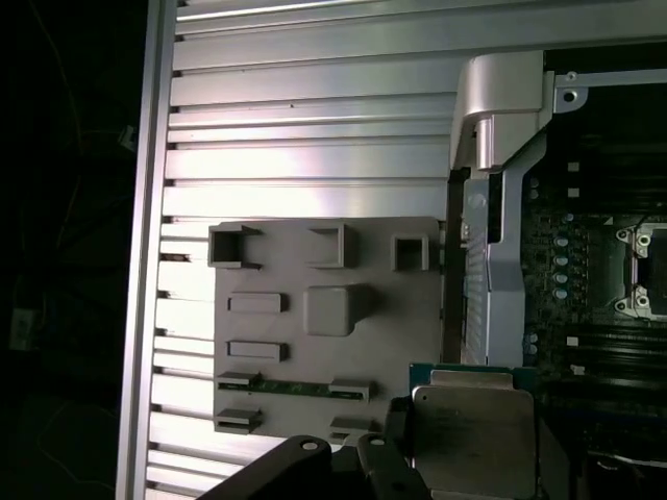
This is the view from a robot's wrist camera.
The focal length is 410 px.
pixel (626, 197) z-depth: 303 millimetres
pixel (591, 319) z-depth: 307 millimetres
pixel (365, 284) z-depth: 349 millimetres
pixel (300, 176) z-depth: 377 millimetres
